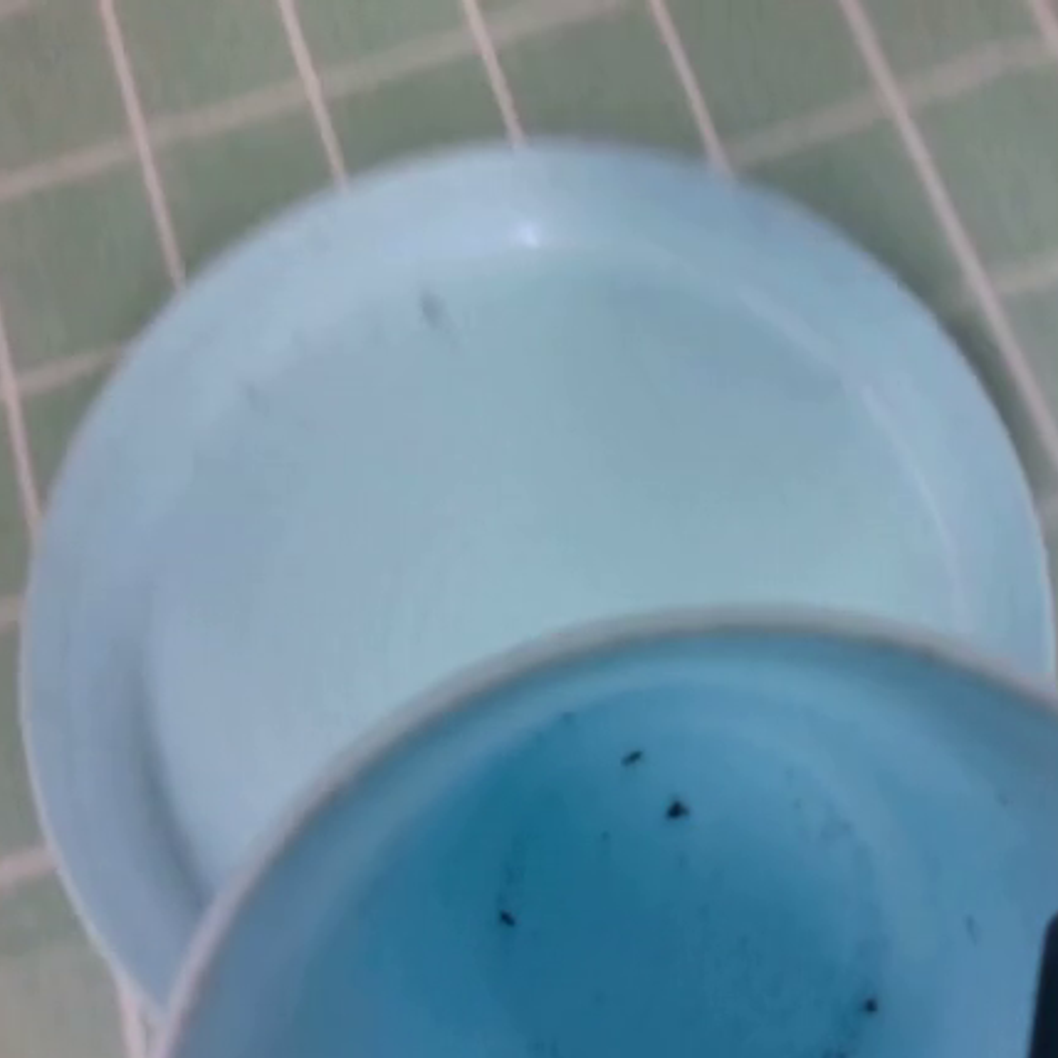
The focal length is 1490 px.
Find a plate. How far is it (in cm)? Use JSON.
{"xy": [507, 396], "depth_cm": 33.2}
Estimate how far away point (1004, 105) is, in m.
0.354
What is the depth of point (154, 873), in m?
0.295
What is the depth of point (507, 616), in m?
0.314
